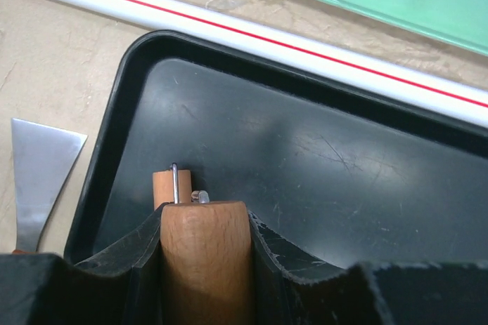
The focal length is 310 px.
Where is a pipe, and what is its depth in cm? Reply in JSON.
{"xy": [437, 95], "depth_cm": 20.0}
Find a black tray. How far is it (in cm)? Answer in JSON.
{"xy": [367, 175], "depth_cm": 23.6}
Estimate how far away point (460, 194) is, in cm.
22.5
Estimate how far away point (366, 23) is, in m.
0.229
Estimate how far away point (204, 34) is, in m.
0.227
